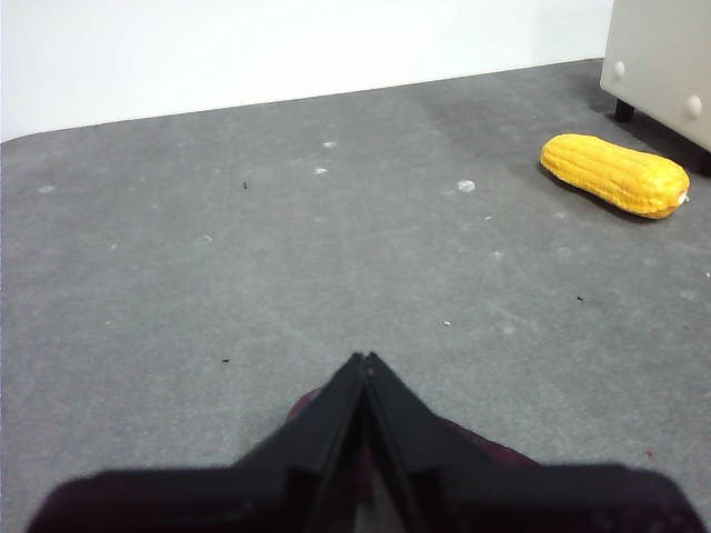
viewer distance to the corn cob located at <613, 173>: 38.1 cm
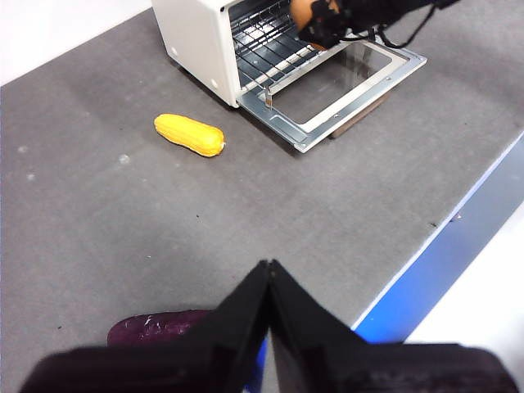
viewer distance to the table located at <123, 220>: 54.0 cm
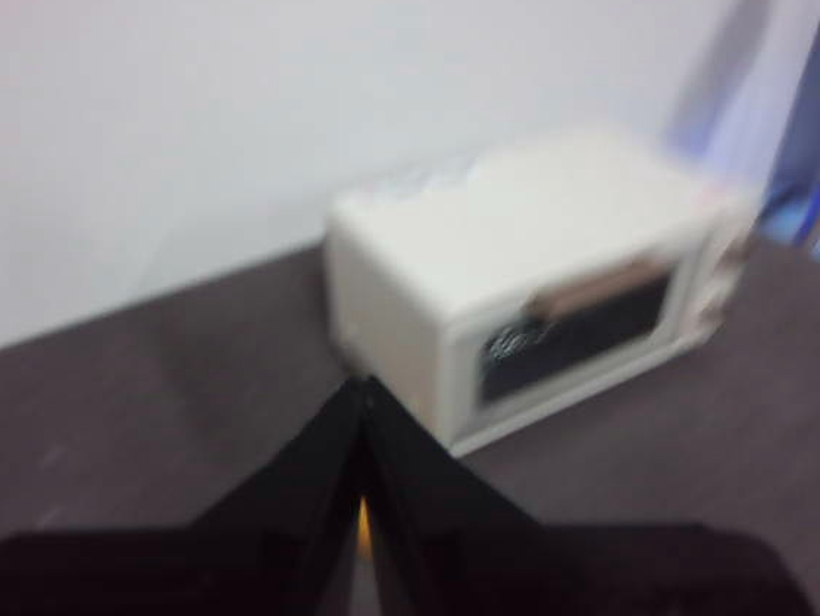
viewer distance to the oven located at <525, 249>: 57.3 cm
